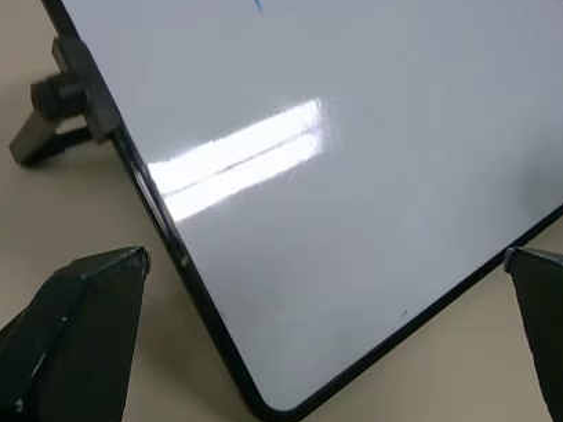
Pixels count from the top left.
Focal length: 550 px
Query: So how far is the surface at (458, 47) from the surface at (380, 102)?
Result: 2.4 inches.
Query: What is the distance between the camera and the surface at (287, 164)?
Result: 7.7 inches.
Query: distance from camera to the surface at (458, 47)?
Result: 10.0 inches.
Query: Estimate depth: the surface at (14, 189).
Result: 9.7 inches.
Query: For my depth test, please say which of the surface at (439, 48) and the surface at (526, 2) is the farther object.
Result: The surface at (526, 2).
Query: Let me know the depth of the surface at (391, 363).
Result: 7.8 inches.
